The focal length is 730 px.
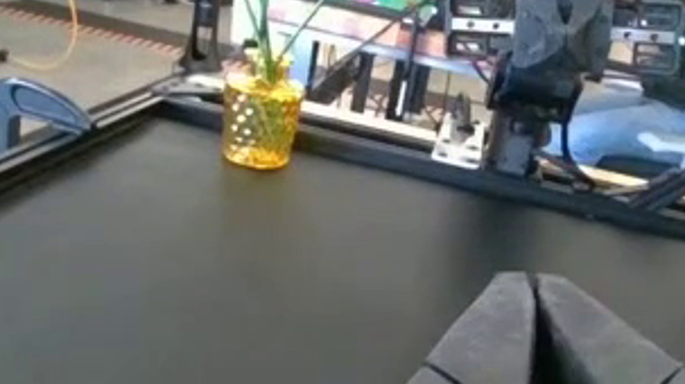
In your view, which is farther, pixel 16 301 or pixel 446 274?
pixel 446 274

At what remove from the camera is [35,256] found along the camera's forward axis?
48.8 centimetres

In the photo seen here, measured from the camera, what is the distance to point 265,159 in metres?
0.693

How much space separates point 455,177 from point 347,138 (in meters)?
0.122

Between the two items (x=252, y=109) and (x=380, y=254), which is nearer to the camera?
(x=380, y=254)

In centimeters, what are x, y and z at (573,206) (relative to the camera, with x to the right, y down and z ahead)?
(23.3, 1.5, 71.3)

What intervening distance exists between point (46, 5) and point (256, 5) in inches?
194.31

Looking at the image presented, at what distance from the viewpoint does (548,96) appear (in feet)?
2.284

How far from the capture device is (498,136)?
0.730 meters

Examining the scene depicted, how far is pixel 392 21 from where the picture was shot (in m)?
1.799

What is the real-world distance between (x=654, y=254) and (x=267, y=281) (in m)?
0.365

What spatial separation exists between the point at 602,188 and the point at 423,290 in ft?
1.007

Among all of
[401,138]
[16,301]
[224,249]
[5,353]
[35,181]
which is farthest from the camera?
[401,138]

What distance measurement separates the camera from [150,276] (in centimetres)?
48.3

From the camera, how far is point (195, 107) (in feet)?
2.585

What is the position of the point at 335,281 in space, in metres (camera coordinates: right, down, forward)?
(-0.002, 0.061, 0.513)

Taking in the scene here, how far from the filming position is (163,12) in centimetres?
533.9

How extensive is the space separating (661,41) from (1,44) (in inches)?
163.40

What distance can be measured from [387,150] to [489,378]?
690 mm

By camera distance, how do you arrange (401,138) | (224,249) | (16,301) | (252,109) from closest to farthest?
(16,301) < (224,249) < (252,109) < (401,138)

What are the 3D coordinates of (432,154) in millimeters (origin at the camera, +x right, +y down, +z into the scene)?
(96, -39, 756)

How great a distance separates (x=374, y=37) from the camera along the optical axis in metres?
1.763
